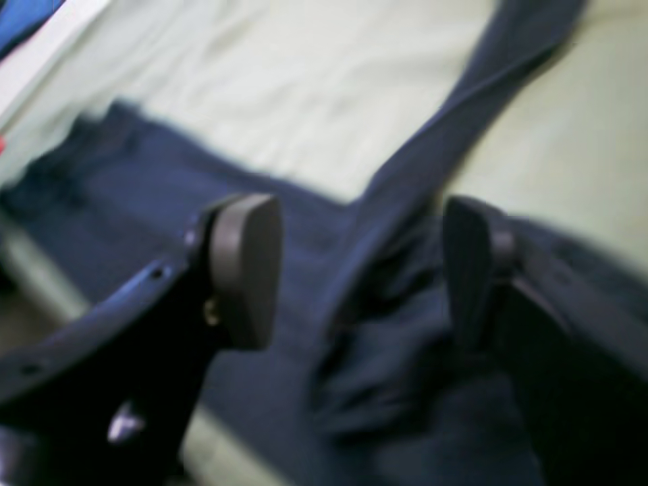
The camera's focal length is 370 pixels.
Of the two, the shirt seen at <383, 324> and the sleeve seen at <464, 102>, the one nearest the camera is the shirt.
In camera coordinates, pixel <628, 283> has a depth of 0.182 m.
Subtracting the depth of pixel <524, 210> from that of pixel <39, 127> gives 0.273 m.
